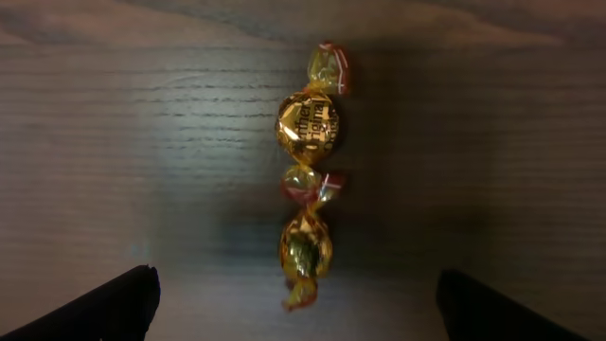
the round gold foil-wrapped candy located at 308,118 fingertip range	4.9 centimeters
